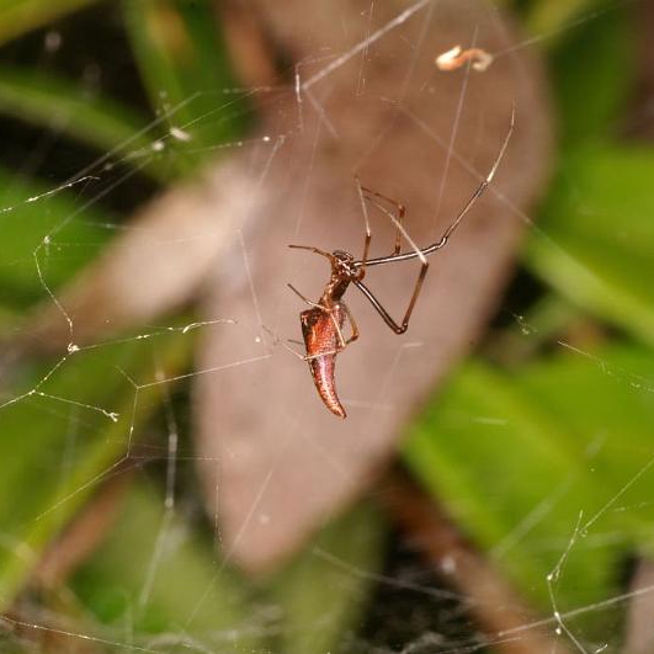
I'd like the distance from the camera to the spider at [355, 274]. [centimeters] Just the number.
4.8
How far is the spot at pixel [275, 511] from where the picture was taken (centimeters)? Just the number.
5.3
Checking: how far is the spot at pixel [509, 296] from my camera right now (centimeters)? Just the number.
5.7
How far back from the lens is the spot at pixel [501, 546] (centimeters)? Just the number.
5.1
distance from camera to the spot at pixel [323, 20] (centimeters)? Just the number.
5.1
